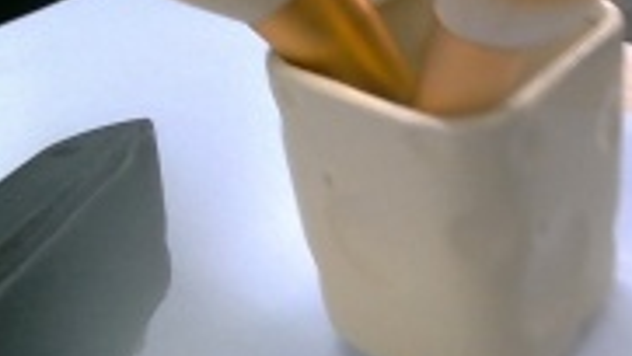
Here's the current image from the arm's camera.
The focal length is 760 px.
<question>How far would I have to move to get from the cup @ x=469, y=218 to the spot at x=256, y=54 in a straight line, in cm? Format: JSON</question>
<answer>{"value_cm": 29.9}</answer>
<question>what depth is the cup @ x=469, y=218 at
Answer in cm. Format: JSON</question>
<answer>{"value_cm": 18.0}</answer>
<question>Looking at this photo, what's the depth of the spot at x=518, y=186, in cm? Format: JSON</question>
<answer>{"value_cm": 17.9}</answer>
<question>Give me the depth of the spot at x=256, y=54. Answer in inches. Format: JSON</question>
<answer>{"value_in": 18.0}</answer>
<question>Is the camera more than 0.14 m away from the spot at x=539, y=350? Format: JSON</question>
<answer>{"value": true}</answer>
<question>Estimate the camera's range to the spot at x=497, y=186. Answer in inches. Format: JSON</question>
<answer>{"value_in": 6.9}</answer>
